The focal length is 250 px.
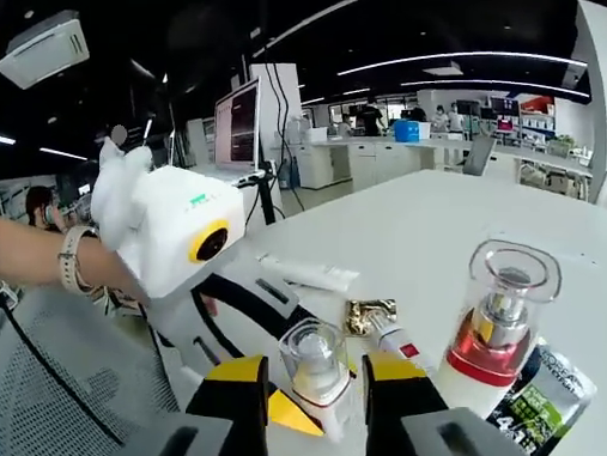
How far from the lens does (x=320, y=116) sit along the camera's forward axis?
5312mm

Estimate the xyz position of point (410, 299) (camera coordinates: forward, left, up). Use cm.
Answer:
(29.4, -13.6, -9.1)

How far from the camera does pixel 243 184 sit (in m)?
0.570

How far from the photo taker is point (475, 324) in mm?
76

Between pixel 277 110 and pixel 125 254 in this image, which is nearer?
pixel 125 254

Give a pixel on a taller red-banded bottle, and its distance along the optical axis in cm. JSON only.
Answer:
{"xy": [497, 334], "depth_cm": 6.7}

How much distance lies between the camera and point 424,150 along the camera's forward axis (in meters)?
2.545

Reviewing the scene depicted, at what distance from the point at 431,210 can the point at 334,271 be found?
1.191ft

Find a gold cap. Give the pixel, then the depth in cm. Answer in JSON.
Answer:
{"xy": [370, 316], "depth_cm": 25.5}

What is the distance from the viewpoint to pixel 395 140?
8.697 ft

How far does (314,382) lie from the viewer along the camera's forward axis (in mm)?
107

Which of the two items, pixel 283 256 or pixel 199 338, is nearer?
pixel 199 338

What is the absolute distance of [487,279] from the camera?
68 millimetres

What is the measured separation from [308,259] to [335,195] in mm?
3004

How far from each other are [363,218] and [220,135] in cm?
52.2

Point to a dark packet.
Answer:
[547, 394]

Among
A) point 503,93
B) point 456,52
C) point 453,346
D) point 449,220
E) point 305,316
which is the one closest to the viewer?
point 453,346

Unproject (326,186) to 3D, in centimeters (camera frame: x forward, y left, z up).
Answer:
(389.0, -35.0, 65.6)

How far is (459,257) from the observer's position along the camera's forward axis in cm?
35.7

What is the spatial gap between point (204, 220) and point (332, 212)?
0.556m
